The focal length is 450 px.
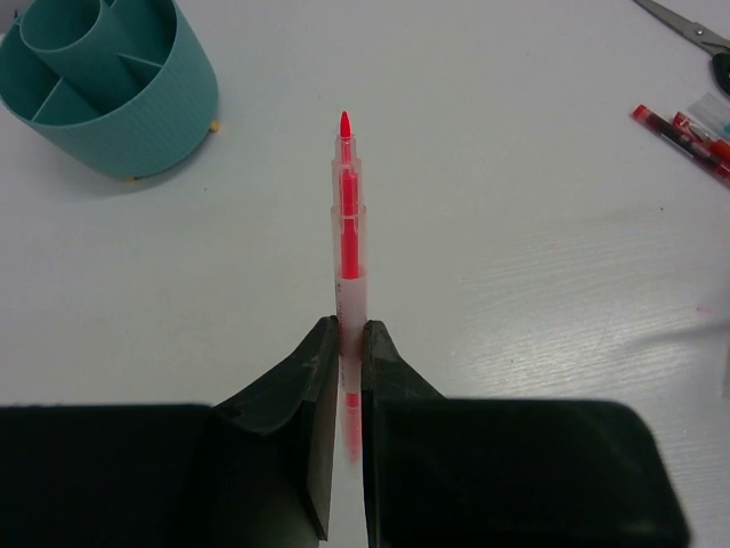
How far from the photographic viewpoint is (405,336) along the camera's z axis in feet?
1.08

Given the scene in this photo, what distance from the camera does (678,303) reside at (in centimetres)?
31.3

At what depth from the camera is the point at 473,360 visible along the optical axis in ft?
1.04

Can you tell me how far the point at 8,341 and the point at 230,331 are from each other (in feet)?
0.64

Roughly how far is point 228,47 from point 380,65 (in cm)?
15.7

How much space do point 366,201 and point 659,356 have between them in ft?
0.80

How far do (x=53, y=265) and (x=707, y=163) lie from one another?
545 mm

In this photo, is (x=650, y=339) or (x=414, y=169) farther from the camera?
(x=414, y=169)

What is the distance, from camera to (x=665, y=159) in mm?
346

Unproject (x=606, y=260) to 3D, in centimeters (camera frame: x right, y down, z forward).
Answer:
(17.7, -1.4, 32.8)

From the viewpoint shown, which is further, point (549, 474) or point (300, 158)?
point (300, 158)

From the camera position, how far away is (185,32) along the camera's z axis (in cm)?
33.3

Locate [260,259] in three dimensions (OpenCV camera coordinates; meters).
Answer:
(-0.088, -0.016, 0.364)

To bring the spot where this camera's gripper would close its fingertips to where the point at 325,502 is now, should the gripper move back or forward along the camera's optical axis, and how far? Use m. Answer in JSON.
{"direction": "back", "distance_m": 0.046}

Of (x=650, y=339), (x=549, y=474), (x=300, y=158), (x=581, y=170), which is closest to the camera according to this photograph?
(x=549, y=474)

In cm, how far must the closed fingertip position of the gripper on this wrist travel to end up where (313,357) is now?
4.4

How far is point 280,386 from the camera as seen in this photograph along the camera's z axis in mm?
89

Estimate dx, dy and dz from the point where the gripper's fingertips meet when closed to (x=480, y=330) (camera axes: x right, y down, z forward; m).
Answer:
(0.088, 0.021, 0.175)

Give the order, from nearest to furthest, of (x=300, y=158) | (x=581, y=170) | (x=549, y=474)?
(x=549, y=474) → (x=581, y=170) → (x=300, y=158)

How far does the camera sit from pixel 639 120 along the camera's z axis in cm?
35.9

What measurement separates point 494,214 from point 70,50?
0.33 meters

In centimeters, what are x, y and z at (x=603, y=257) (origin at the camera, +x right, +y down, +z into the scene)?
(17.5, -1.7, 32.9)

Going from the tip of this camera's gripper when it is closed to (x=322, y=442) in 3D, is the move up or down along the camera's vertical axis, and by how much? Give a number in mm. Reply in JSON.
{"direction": "down", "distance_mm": 19}

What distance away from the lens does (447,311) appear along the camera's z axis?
33.2cm

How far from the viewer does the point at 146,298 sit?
36.5cm

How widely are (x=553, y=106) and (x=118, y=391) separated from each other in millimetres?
423

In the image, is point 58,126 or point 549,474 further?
point 58,126
